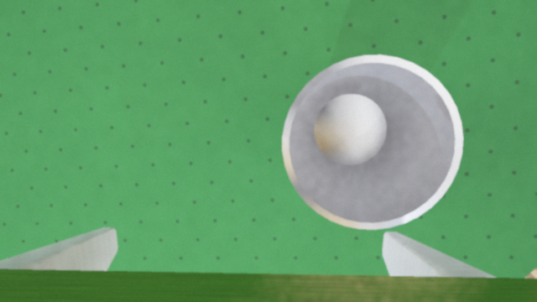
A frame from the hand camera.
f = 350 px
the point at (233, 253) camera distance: 26.1 centimeters
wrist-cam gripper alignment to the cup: 7.5 centimeters to the right; 1.7 centimeters up
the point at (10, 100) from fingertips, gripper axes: 19.0 centimeters to the left; 4.1 centimeters up; 13.7 centimeters forward
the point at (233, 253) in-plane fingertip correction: 2.0 centimeters to the left; 6.9 centimeters down
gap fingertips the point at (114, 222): 17.2 centimeters
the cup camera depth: 23.4 centimeters
